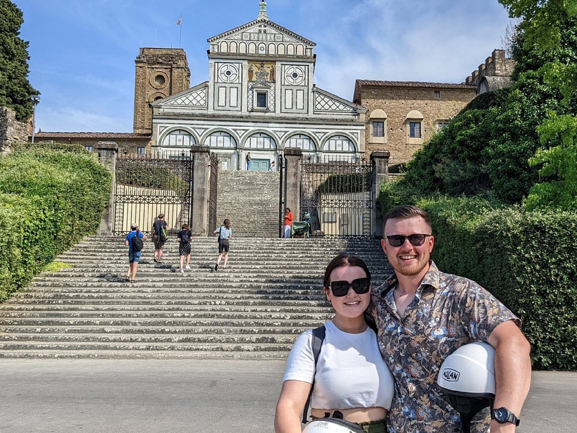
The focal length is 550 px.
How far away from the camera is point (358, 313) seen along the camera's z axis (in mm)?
2442

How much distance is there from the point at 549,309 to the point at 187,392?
20.3 feet

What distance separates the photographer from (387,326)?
240cm

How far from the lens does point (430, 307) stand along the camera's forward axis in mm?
2342

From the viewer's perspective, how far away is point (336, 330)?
2464 millimetres

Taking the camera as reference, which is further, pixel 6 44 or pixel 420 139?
pixel 420 139

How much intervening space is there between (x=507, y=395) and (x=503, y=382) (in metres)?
0.05

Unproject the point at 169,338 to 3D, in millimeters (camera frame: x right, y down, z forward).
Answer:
(-2361, 2422, 10974)

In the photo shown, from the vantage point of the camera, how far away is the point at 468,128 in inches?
808

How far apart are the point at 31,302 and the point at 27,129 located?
19.8 metres

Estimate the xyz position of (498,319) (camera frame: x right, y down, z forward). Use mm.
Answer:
(828, 405, 2120)

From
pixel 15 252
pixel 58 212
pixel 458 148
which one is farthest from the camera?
pixel 458 148

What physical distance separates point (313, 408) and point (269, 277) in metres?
12.4

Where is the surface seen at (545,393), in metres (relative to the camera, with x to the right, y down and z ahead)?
(3.35, 2.30, 6.99)

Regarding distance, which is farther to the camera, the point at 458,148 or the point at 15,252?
the point at 458,148

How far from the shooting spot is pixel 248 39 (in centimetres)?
4608

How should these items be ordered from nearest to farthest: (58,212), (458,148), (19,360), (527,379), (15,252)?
(527,379)
(19,360)
(15,252)
(58,212)
(458,148)

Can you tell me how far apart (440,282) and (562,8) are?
503 inches

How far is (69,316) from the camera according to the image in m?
12.0

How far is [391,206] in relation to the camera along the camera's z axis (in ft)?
62.1

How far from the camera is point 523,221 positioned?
942 centimetres

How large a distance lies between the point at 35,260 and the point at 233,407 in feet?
33.2

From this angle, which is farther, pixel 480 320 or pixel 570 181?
pixel 570 181
